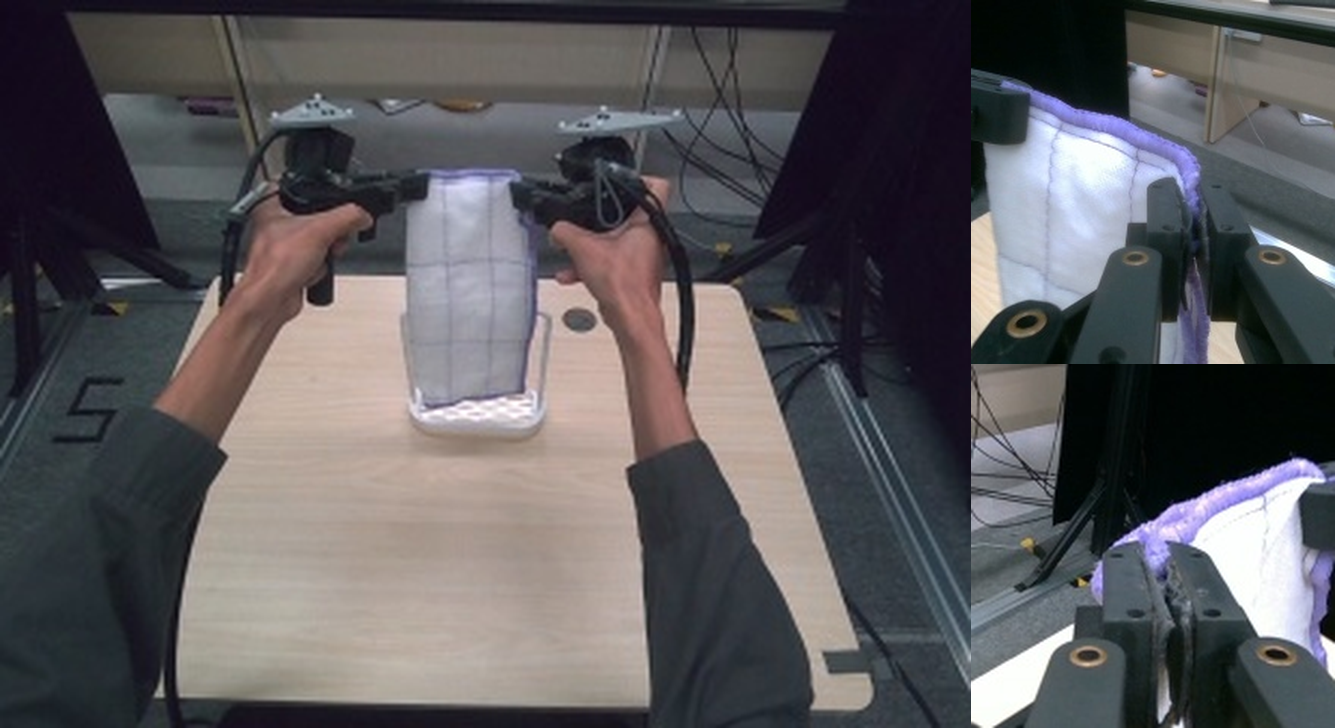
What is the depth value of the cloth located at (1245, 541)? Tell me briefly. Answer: I'd estimate 0.14 m.
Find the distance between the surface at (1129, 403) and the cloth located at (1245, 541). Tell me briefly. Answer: Looks like 1.25 m.
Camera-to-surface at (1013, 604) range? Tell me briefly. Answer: Roughly 1.40 m from the viewpoint.
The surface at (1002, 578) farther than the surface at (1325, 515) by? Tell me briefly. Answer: The surface at (1002, 578) is farther by 1.35 m.
